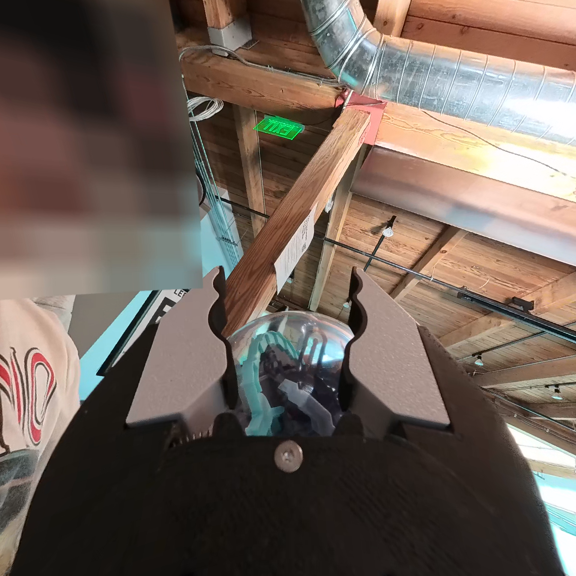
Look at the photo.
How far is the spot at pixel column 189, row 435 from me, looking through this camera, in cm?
Somewhere near 6.5 centimetres.
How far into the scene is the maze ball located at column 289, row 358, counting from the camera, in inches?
Roughly 6.9 inches from the viewpoint.
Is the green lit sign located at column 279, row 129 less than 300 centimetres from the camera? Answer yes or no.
yes
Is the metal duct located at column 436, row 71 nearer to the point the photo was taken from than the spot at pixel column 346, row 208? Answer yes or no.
yes
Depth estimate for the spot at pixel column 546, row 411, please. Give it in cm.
The camera is 462.2 centimetres from the spot at pixel column 546, row 411.
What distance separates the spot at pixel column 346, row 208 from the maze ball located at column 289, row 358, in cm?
Roughly 293.4 centimetres in a straight line.
